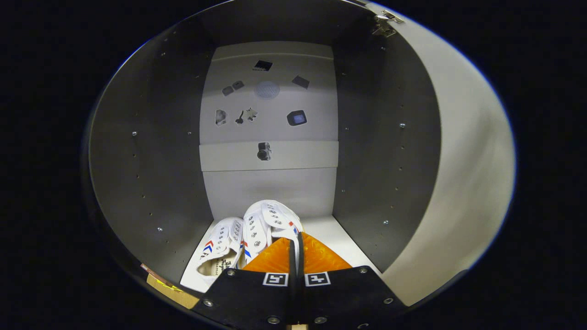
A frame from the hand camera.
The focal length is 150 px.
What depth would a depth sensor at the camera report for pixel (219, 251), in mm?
Close to 194 millimetres.

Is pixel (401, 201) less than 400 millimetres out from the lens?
yep

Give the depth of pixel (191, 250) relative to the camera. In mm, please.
Maybe 209 millimetres.

